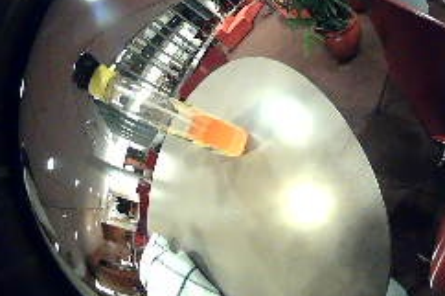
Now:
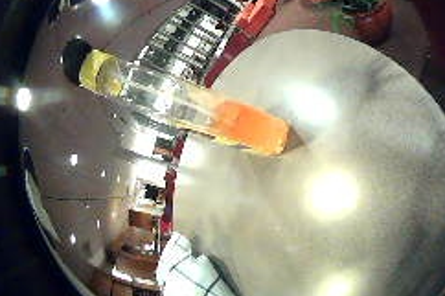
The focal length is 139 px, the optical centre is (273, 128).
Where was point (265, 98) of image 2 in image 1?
[232, 113]
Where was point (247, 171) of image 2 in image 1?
[217, 171]
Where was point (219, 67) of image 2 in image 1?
[195, 79]
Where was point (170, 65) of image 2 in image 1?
[146, 71]
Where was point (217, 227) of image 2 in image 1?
[193, 223]
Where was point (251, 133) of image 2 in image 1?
[219, 138]
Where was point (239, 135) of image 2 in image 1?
[210, 139]
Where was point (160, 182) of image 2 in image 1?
[132, 196]
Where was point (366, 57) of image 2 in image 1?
[303, 84]
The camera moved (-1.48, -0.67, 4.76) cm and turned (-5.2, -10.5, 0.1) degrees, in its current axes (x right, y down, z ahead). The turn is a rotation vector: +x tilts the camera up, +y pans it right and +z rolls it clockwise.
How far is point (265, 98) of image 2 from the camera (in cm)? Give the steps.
Same point in image 1: (232, 113)
Lens distortion: small
Corrected for the turn = (232, 113) rotated by (5.2, 10.5, -0.1) degrees = (258, 101)
Parallax in x = 258 - 265 = -7 px, too small to triangulate
Depth by eye ≈ 19.2 cm
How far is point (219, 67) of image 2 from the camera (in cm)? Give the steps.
Same point in image 1: (195, 79)
Lens distortion: too large to triangulate
Depth by eye ≈ 84.0 cm
